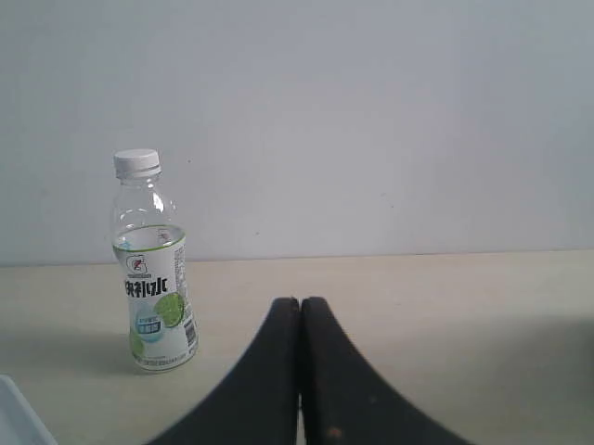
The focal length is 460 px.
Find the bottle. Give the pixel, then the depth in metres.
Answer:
(155, 279), 0.429 metres

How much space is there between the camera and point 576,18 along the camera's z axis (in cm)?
57.0

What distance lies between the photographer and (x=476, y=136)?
639 mm

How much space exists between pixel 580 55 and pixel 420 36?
202mm

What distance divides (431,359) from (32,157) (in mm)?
629

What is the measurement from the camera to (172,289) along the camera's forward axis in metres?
0.448

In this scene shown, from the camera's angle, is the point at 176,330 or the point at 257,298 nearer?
the point at 176,330

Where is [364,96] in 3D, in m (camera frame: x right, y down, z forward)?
(0.094, -0.150, 0.630)

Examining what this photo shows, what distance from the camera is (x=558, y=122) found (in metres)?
0.622

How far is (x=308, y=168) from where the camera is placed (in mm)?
677

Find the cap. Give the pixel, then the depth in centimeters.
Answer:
(137, 164), 40.9 centimeters

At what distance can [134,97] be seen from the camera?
653 mm

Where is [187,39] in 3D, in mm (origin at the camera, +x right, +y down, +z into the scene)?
(-144, -223, 615)

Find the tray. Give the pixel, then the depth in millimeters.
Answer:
[14, 412], 438 millimeters

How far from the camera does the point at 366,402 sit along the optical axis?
69mm

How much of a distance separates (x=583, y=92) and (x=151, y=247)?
571 millimetres

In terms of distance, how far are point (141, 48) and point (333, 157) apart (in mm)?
303

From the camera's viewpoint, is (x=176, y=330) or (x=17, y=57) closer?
(x=176, y=330)

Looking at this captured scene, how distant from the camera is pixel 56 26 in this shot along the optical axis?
2.041 feet

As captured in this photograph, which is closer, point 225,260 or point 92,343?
point 92,343
